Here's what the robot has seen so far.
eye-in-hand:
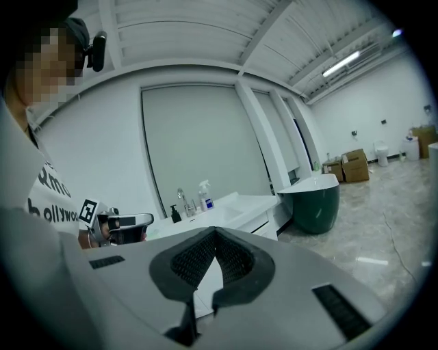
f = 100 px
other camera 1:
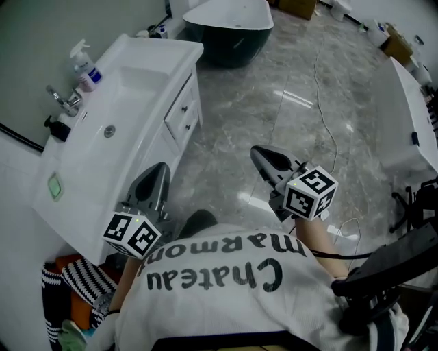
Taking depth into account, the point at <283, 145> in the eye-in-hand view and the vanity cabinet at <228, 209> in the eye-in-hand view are 175.5 cm apart.
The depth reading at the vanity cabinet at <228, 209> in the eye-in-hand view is 80.2 cm.
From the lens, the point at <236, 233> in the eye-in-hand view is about 9.3 cm away.
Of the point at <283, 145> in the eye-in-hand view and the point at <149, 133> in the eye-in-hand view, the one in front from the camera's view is the point at <149, 133> in the eye-in-hand view.
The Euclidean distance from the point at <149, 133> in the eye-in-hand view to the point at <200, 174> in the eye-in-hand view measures 77.5 cm.
